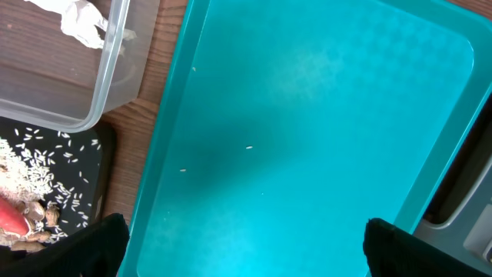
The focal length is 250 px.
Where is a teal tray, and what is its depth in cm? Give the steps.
Pixel: (337, 84)
Edges: (153, 138), (463, 138)
Size in pixels = 463 - 153 = 310 px
Actual size ≈ 31.9 cm
Distance from the camera = focal length * actual size / size in pixels = 250 * 31.9 / 310 = 25.7 cm
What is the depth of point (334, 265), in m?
0.303
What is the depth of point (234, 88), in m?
0.249
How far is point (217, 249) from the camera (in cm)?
29.2
